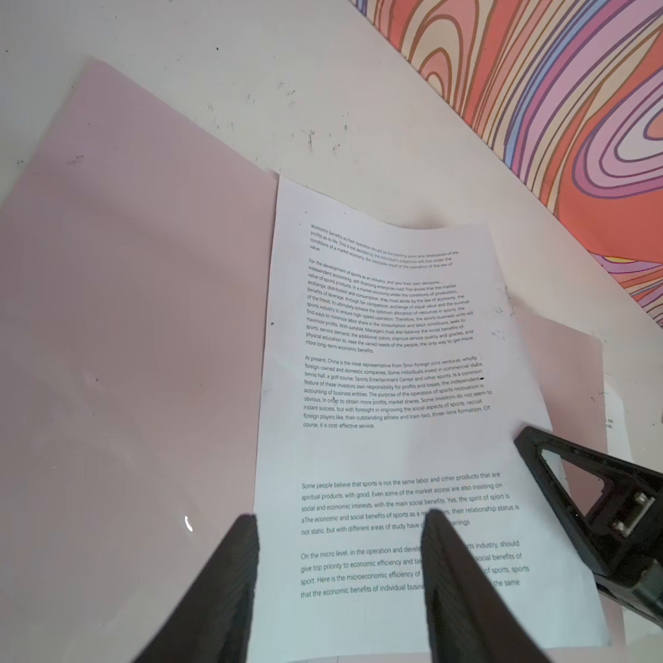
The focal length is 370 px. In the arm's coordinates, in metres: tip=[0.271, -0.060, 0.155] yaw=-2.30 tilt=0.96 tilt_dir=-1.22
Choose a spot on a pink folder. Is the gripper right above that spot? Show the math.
Pink folder: at (89, 344)
Going straight down, the gripper lands at: (185, 501)
Offset right in the image ≈ -0.059 m
Offset up in the image ≈ 0.076 m
Image right, in the arm's axes = (cos(yaw), sin(yaw)) = (cos(-2.30), sin(-2.30)) = (-0.666, -0.746)
Image up, in the arm's axes = (-sin(yaw), cos(yaw)) = (0.746, -0.666)
Move = offset right * image right + offset up * image up = -0.059 * (-0.666, -0.746) + 0.076 * (0.746, -0.666) = (0.096, -0.007) m
Target = tip + move = (0.271, -0.060) + (0.096, -0.007) = (0.367, -0.067) m
Distance to move = sqrt(0.096^2 + (-0.007)^2) = 0.096 m
Lined up (within 0.02 m)? 0.096 >= 0.02, so no
